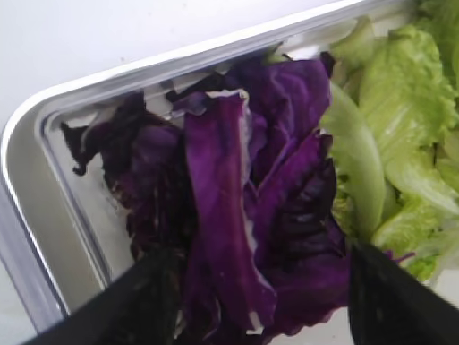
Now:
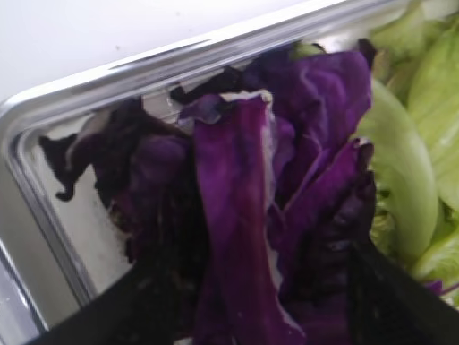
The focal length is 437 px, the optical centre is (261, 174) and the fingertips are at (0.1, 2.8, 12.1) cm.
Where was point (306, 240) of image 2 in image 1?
[277, 215]
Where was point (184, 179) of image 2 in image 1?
[176, 163]
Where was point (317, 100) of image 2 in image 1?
[284, 98]
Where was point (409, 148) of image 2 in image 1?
[360, 137]
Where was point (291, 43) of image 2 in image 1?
[264, 53]
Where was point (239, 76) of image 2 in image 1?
[221, 79]
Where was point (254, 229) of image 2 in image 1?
[232, 199]
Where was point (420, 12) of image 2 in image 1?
[370, 29]
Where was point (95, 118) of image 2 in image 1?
[104, 111]
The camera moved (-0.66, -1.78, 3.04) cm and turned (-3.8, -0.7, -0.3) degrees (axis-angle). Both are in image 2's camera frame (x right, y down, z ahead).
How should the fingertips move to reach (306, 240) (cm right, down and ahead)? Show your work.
In image 1: (277, 215)
Lens distortion: small
Corrected for the turn = (277, 215) rotated by (3.8, 0.7, 0.3) degrees = (282, 186)
Disparity in y = 186 − 240 = -54 px
Pixels from centre = 186 − 174 = 12 px
Depth = (focal length × move down − pixels from centre × move ahead) / disparity = (437 × (-1.78) − 12 × 3.04) / (-54) = (-777.86 − 36.48) / (-54) = -814.34 / (-54) = 15.1 cm
Right of the camera = (x − centre x) × depth / focal length = (306 − 261) × 15.1 / 437 = 1.6 cm
Down from the camera = (y − centre y) × depth / focal length = (240 − 174) × 15.1 / 437 = 2.3 cm
Offset = (right, down, depth) − fingertips = (1.6, 2.3, 15.1) − (0.1, 2.8, 12.1) = (1.5, -0.5, 3.0) cm
Is that point where the fingertips would close? no
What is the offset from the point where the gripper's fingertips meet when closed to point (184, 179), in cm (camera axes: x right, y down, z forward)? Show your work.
In image 1: (176, 163)
Lens distortion: small
Corrected for the turn = (176, 163) rotated by (3.8, 0.7, 0.3) degrees = (181, 134)
Disparity in y = 134 − 179 = -45 px
Pixels from centre = 134 − 174 = -40 px
Depth = (focal length × move down − pixels from centre × move ahead) / disparity = (437 × (-1.78) − (-40) × 3.04) / (-45) = (-777.86 − (-121.6)) / (-45) = -656.26 / (-45) = 14.6 cm
Right of the camera = (x − centre x) × depth / focal length = (184 − 261) × 14.6 / 437 = -2.6 cm
Down from the camera = (y − centre y) × depth / focal length = (179 − 174) × 14.6 / 437 = 0.2 cm
Offset = (right, down, depth) − fingertips = (-2.6, 0.2, 14.6) − (0.1, 2.8, 12.1) = (-2.7, -2.6, 2.5) cm
Is that point where the fingertips would close? no
